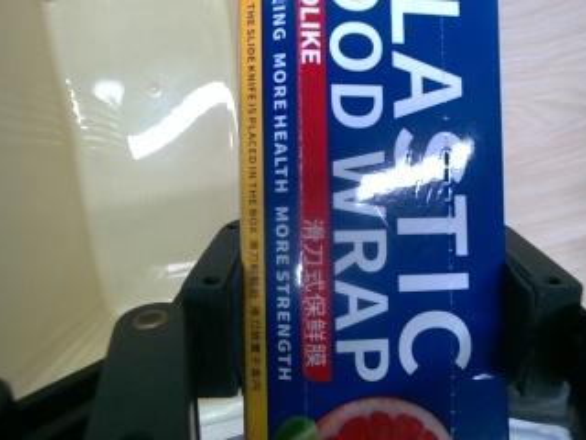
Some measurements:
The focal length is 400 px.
Q1. Give the depth of the point at 449,367 relative to the camera. I need it in inches. Digits only.
A1. 3.1

Q2. What's the camera's distance to the point at 26,310 (inches)? Digits only.
A2. 9.5

Q3. Estimate the real-world distance between the blue box at pixel 383,209 and the point at 26,310. I need it in inches. Digits only.
A3. 9.6

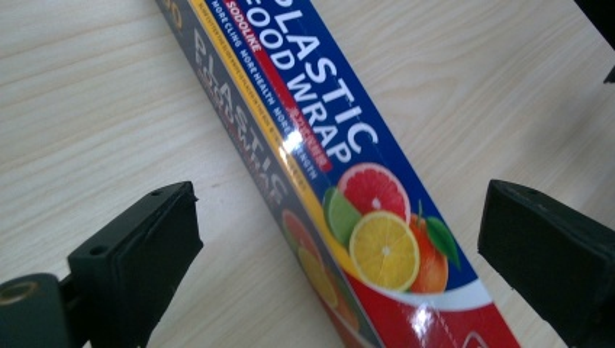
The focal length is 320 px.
Q4. Give the depth of the box at pixel 341,189 relative to the camera. I need it in inches. Digits only.
A4. 4.8

Q5. What's the camera's distance to the point at 328,309 (inches)? Digits only.
A5. 6.0

Q6. Estimate the real-world distance between the point at 434,322 and the box at pixel 341,189. I need it in inches. Digits only.
A6. 2.4

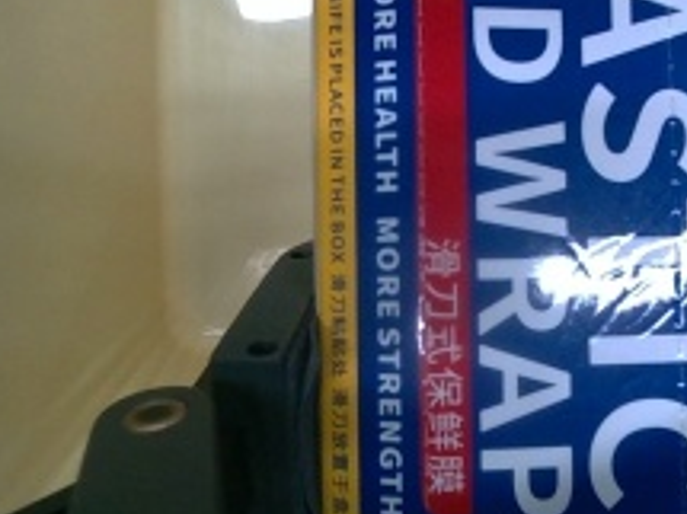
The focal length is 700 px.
Q7. Give the depth of the plastic wrap box at pixel 560,244 relative to the camera. I need it in inches. Digits only.
A7. 3.0

Q8. What's the camera's distance to the point at 225,180 (inches)? Digits only.
A8. 10.2

Q9. Estimate the real-world distance between the plastic wrap box at pixel 560,244 and the point at 11,110. I need it in inches. Digits only.
A9. 4.8

